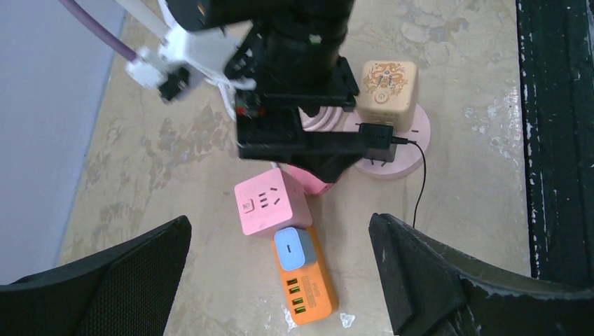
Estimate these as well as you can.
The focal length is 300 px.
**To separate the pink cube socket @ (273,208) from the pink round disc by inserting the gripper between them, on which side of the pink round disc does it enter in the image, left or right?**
left

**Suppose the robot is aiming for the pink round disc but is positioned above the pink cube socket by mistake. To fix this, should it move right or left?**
right

